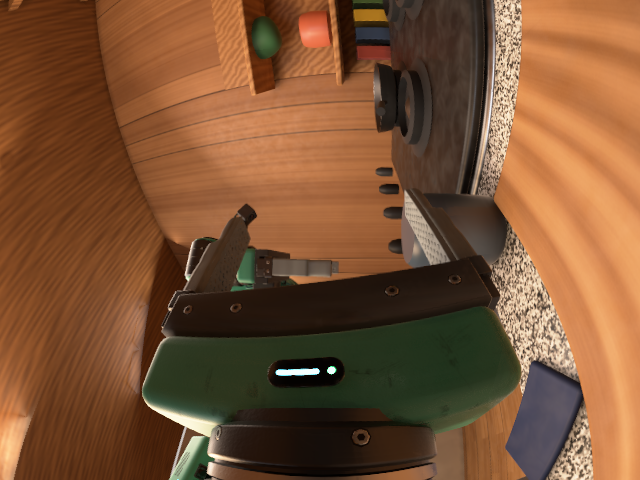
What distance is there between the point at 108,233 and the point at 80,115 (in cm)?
87.6

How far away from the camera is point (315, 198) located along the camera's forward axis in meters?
1.556

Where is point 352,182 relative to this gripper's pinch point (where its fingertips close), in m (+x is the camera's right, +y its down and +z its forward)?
(0.194, -0.330, 1.290)

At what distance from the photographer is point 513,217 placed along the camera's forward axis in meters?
0.233

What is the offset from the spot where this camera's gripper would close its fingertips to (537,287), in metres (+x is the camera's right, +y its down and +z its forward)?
(0.244, 0.071, 0.035)

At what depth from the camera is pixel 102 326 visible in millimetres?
1191

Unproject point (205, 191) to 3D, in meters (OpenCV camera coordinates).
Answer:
(-0.818, -0.346, 1.608)

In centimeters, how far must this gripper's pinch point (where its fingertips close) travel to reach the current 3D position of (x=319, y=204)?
143.3

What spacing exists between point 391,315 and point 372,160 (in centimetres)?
139.9

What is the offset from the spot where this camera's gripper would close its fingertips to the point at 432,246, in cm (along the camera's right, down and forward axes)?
(5.4, 2.0, -5.0)

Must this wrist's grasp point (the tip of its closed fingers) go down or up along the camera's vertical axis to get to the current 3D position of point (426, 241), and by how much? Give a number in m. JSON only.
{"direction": "down", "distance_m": 0.018}

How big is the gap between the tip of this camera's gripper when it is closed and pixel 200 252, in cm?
28.2

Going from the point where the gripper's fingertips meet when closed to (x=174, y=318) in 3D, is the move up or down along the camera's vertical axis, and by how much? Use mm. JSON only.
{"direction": "down", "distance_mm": 46}

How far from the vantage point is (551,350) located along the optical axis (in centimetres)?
15.6

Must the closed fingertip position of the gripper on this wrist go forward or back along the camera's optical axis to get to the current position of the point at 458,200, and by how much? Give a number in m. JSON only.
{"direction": "forward", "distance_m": 0.131}

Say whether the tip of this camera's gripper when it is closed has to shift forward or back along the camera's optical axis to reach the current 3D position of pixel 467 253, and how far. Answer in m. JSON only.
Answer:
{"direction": "back", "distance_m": 0.071}

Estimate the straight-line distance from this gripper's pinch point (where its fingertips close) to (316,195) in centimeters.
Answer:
140.2

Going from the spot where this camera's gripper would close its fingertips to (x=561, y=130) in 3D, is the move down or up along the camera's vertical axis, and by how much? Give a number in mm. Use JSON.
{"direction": "up", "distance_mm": 82}

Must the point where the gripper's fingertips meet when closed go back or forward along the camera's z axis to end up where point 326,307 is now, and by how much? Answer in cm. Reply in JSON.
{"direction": "back", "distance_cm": 9.3}

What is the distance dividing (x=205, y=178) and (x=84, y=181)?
906 mm
